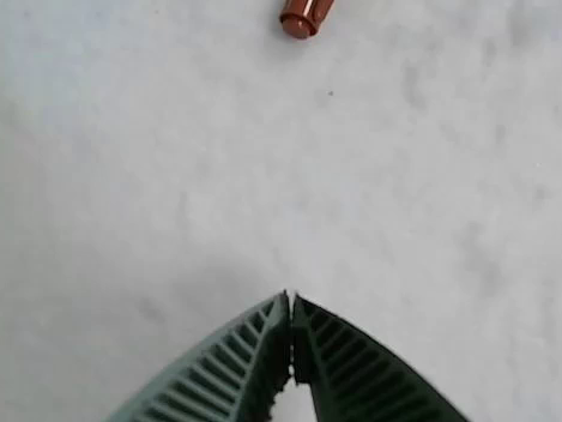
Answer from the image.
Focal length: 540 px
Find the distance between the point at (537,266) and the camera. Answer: 13.8 centimeters.
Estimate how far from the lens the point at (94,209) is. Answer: 15.3 centimeters.
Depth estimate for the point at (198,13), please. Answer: 16.0 centimeters.
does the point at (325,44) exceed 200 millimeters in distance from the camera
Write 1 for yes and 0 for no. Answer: 0
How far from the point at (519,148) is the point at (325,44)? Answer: 6.2 centimeters.
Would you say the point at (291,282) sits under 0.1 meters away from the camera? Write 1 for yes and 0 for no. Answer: 0
